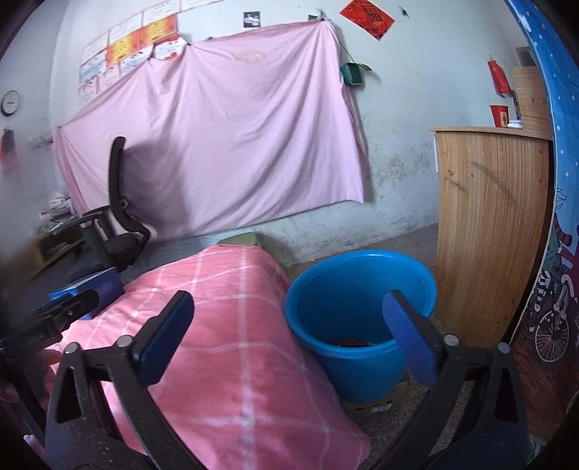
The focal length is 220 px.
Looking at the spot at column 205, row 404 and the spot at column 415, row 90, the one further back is the spot at column 415, row 90.
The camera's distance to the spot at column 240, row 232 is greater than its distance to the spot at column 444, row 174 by 71.8 centimetres.
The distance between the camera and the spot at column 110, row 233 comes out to 107.0 centimetres.
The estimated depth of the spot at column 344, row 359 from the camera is 25.2 centimetres.
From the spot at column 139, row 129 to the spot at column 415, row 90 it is 174.5 centimetres.
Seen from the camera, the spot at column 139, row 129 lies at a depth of 95.8 centimetres.
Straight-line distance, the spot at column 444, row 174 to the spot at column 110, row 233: 168.5 centimetres.
